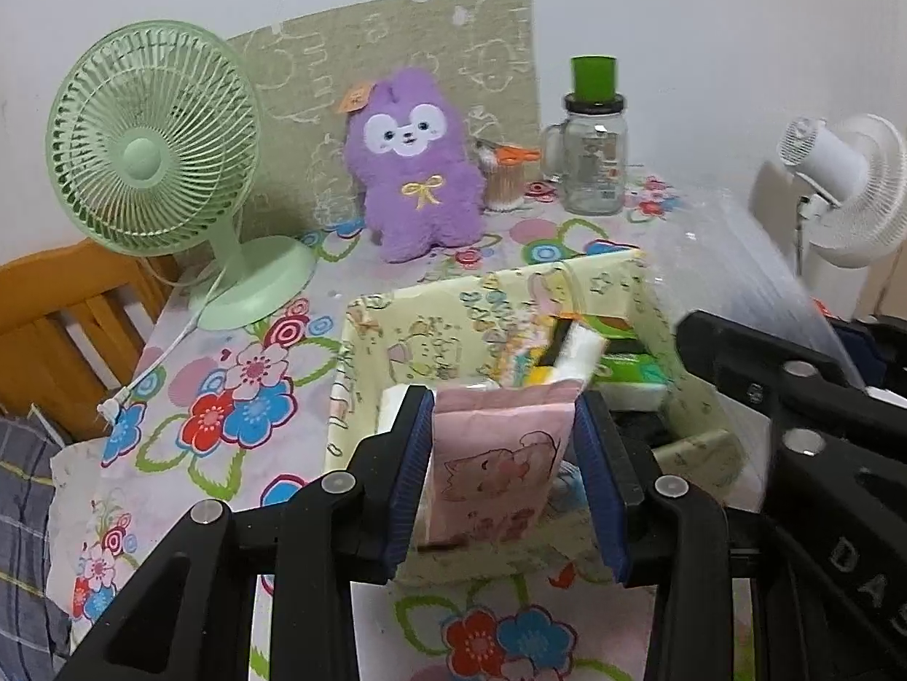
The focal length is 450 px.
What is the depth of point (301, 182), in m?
0.536
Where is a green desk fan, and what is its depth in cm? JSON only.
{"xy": [152, 140], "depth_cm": 25.9}
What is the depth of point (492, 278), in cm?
27.3
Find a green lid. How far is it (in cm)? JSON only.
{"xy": [594, 74], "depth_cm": 44.0}
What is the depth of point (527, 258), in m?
0.462
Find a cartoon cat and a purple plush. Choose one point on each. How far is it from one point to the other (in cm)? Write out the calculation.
Cartoon cat: pixel (484, 475), depth ≈ 11.3 cm
Purple plush: pixel (407, 140), depth ≈ 45.5 cm
Difference in the image plane ≈ 22.5 cm
Depth difference = 45.5 - 11.3 = 34.2 cm
Distance = sqrt(difference in the image plane^2 + depth difference^2) = sqrt(22.5^2 + 34.2^2) = 40.9 cm
